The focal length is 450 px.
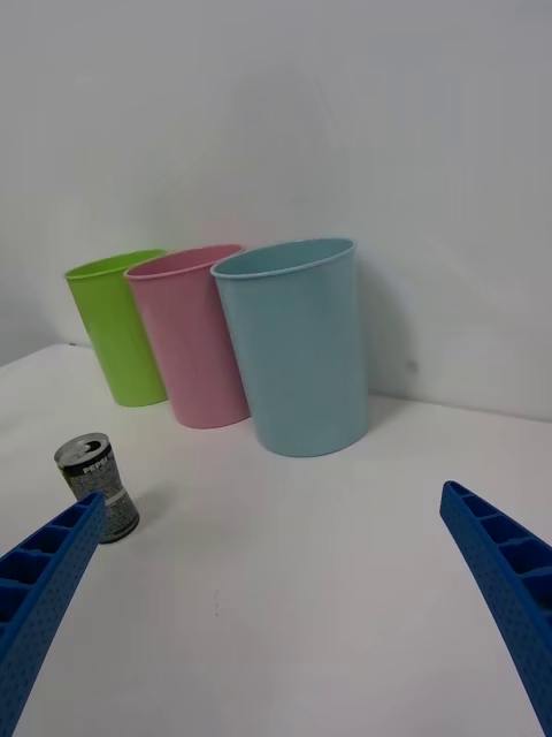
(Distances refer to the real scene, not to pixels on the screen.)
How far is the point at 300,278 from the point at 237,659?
32.4 centimetres

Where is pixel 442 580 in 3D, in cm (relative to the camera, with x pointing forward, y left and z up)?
(35.2, -13.4, -16.4)

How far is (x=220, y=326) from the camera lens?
1.881ft

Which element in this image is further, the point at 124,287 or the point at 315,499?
the point at 124,287

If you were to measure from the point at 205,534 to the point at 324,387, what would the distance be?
0.196m

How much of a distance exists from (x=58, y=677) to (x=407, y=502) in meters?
0.326

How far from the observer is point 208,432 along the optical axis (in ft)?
2.060

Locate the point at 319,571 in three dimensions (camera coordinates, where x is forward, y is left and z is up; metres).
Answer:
(0.381, -0.040, -0.169)

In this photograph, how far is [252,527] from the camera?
0.443 m

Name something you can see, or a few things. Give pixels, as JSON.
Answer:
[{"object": "can", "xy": [100, 487]}]

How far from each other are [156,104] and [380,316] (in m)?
0.438

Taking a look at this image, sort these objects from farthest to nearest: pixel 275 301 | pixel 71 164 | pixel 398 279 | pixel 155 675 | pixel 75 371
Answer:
pixel 75 371
pixel 71 164
pixel 398 279
pixel 275 301
pixel 155 675

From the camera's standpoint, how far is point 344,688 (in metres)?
0.294

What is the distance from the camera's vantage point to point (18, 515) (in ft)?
1.744

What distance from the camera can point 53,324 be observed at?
114.8cm

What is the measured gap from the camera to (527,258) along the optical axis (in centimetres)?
45.3

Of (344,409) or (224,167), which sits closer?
(344,409)

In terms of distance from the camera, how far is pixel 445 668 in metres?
0.293
